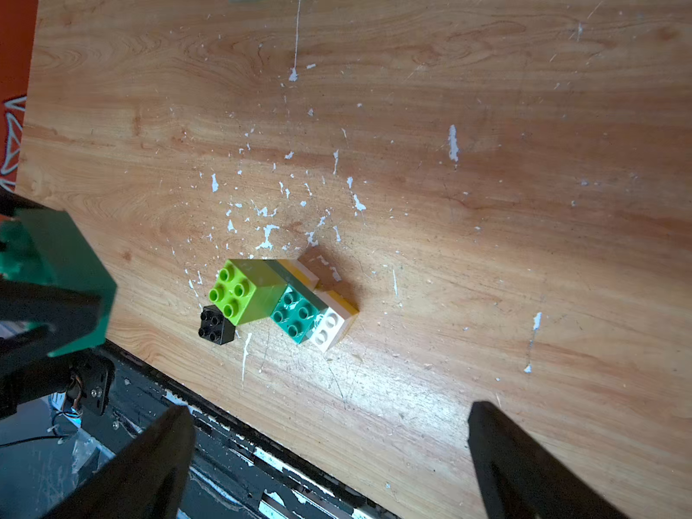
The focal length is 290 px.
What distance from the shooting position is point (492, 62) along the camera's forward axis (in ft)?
0.75

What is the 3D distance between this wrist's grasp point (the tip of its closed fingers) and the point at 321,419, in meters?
0.20

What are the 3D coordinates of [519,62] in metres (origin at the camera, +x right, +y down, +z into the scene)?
(0.130, -0.138, 0.223)

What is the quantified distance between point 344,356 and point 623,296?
0.20 metres

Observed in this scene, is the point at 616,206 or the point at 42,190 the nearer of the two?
the point at 616,206

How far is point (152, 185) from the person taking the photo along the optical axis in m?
0.36

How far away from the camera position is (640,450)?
7.82 inches

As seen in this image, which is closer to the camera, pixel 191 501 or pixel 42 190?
pixel 191 501

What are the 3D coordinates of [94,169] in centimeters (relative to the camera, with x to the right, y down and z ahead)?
(-37.6, -12.5, 40.9)

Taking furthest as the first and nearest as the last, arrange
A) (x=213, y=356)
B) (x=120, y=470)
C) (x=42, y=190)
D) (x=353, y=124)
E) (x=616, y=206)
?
1. (x=42, y=190)
2. (x=213, y=356)
3. (x=353, y=124)
4. (x=616, y=206)
5. (x=120, y=470)

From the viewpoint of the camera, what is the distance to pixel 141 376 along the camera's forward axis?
37.3 centimetres

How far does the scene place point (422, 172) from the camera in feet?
0.81

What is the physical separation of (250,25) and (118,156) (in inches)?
9.93

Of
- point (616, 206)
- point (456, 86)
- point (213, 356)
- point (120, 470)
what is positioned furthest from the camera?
point (213, 356)

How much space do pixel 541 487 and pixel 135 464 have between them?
9.5 cm

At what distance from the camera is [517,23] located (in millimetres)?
223

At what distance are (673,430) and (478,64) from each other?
264mm

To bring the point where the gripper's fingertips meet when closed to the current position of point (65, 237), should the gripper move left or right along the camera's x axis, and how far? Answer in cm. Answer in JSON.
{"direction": "left", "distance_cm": 11.9}

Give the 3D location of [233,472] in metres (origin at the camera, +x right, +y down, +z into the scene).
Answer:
(-0.124, 0.218, 0.317)

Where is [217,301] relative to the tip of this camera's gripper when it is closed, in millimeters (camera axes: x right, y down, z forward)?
(-87, -21, 106)

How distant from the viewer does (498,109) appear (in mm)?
227

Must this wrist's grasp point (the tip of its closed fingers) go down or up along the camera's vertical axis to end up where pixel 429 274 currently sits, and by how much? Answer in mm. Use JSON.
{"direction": "up", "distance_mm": 37}

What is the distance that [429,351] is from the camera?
0.24m

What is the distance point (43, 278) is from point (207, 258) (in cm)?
22.8

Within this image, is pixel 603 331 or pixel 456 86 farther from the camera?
pixel 456 86

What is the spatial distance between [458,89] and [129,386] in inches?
19.78

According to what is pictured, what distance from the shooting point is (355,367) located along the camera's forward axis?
0.871 ft
